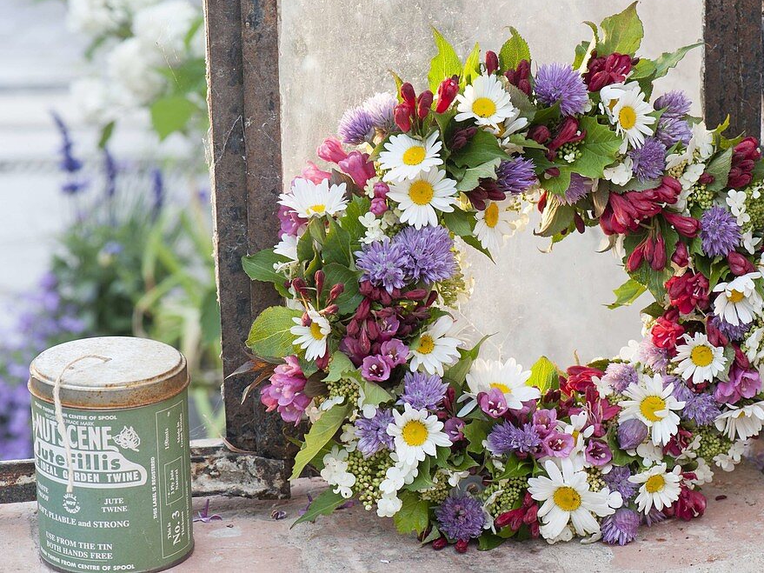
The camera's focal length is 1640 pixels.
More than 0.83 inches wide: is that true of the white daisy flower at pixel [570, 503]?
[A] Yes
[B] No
A
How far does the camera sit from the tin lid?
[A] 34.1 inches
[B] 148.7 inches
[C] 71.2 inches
A
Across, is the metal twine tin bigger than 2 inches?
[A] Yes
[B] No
A
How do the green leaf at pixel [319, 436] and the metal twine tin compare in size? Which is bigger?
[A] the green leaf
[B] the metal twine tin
B
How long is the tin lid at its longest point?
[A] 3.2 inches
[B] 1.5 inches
A
